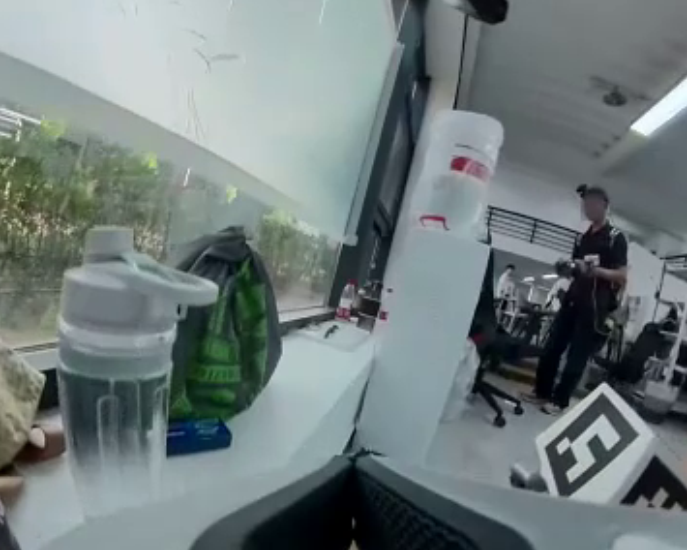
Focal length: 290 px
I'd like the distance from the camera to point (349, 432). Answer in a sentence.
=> Point (349, 432) is at a depth of 917 millimeters.
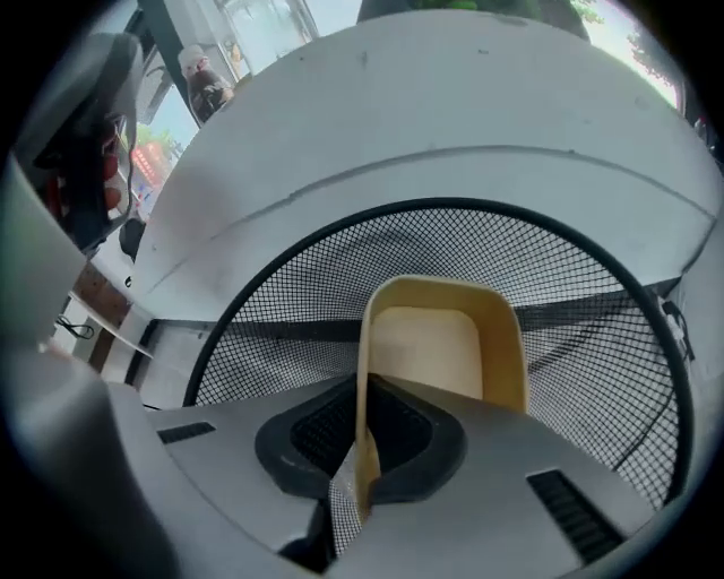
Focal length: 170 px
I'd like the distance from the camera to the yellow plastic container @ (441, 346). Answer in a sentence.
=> The yellow plastic container @ (441, 346) is at a depth of 141 millimeters.
